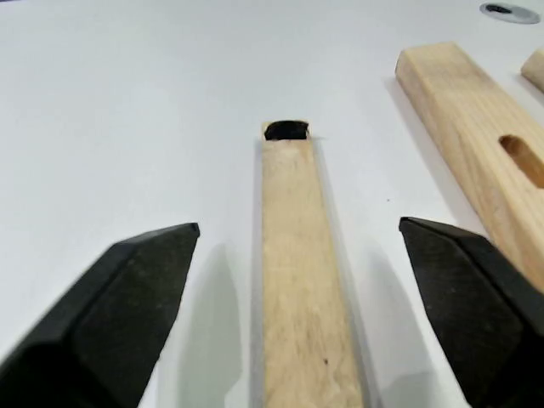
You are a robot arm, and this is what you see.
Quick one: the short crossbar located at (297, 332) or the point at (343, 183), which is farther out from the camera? The point at (343, 183)
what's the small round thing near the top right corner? It's a round, silvery disc with a dark opening, set in the white surface.
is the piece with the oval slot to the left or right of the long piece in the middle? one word Right
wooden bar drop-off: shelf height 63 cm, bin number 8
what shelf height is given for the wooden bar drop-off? The shelf height is 63 cm.
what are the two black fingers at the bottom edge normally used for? They're used for gripping and holding objects.
